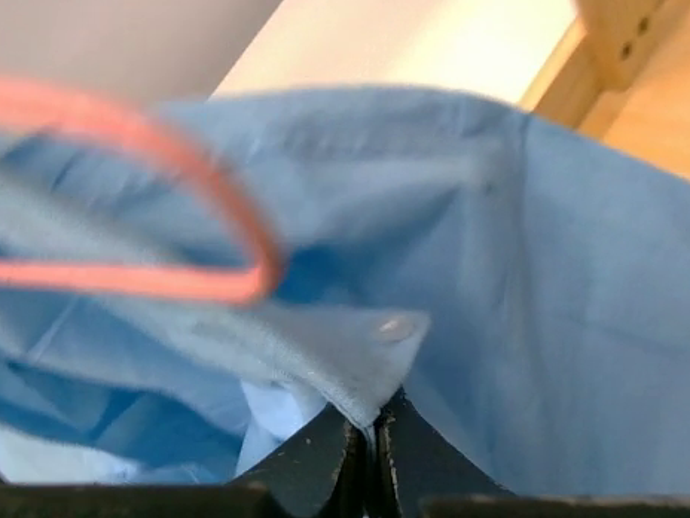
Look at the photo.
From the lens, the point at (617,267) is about 27 centimetres away.
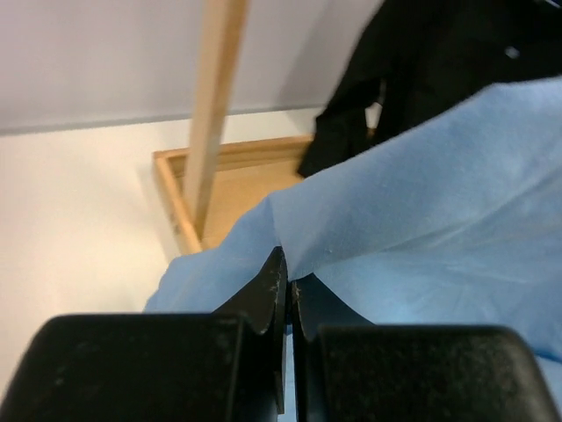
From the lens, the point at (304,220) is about 15 centimetres away.
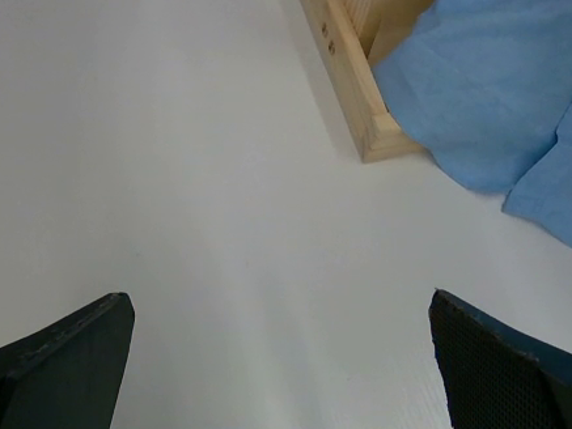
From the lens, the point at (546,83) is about 44 centimetres away.
